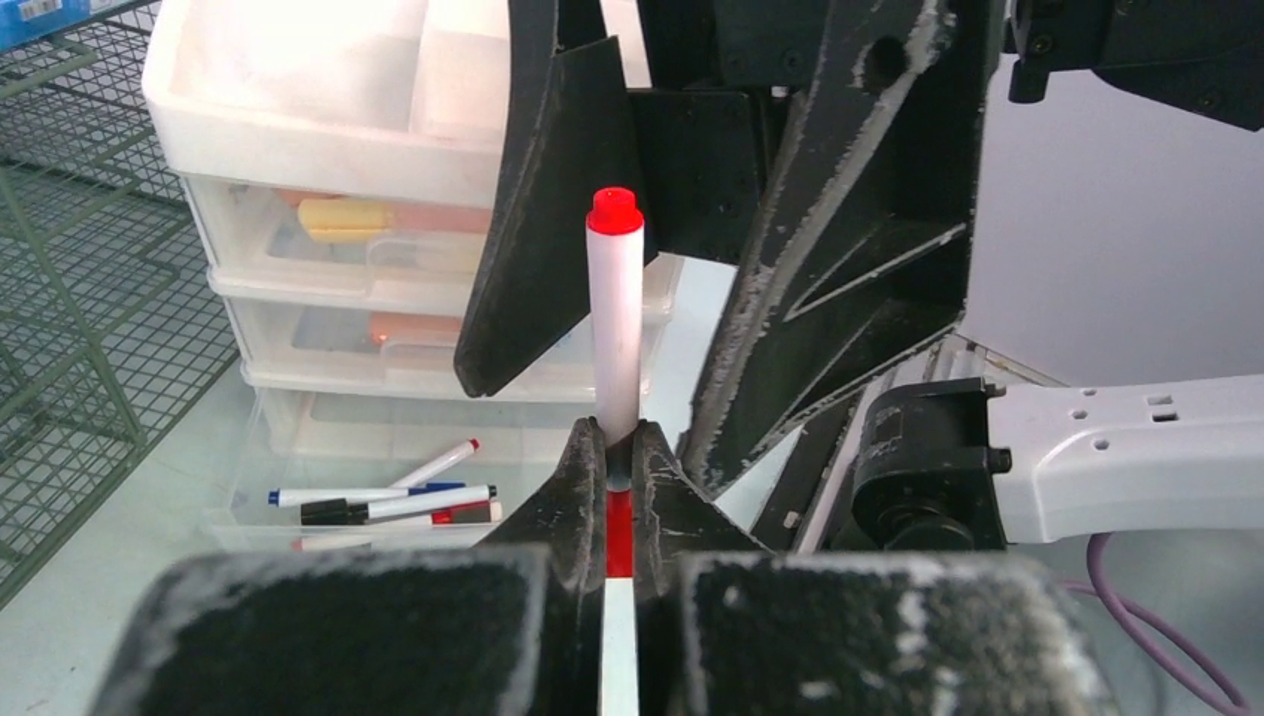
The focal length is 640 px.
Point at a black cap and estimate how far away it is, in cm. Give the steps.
Position in the image: (322, 513)
Edges: (301, 513), (366, 510)
Span in pixels = √((366 − 301)² + (513 − 510)²) = 65 px
Physical span ≈ 3.3 cm
Distance from the camera = focal length × physical span / span in pixels = 640 × 3.3 / 65 = 32.5 cm
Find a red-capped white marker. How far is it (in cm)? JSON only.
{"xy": [616, 223], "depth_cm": 10.5}
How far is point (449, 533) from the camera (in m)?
0.37
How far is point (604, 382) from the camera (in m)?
0.13
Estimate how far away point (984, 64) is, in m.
0.11
